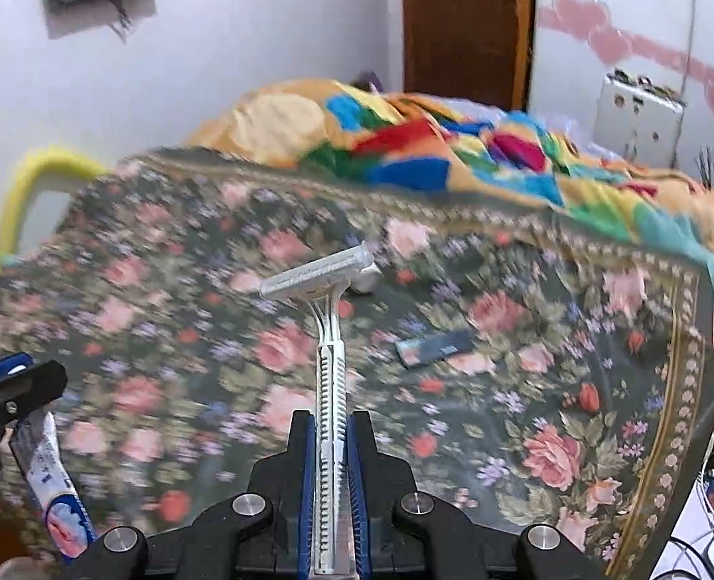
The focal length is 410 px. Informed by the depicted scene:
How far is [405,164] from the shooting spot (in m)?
0.579

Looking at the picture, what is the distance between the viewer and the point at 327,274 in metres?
0.149

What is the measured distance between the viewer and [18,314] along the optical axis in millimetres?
412

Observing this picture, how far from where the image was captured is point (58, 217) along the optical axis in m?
1.041

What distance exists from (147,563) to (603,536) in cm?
34.1

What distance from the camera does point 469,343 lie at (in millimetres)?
392

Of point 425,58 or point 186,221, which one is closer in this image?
point 186,221

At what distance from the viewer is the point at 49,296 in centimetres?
45.0

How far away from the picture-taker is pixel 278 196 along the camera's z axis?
0.563 m

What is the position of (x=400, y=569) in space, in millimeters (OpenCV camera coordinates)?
(9, 50, 62)

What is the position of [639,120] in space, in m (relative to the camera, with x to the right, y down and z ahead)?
(1.117, -0.684, 1.226)

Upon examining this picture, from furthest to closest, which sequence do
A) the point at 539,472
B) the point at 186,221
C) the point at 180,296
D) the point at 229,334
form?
the point at 186,221
the point at 180,296
the point at 229,334
the point at 539,472

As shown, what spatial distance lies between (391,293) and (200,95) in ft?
4.542

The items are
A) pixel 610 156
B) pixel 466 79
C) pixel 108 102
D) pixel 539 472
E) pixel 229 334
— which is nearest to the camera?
pixel 539 472

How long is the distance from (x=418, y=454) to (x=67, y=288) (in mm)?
497

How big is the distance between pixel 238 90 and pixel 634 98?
162.7 cm

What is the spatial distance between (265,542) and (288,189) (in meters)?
0.547

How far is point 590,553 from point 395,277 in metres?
0.352

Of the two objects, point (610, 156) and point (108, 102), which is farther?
point (108, 102)

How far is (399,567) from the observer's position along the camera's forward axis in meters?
0.062

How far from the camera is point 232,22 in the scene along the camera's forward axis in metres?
1.382

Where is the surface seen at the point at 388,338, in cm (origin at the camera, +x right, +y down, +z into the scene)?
(3.2, 4.8, 40.7)

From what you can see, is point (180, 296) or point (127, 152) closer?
point (180, 296)
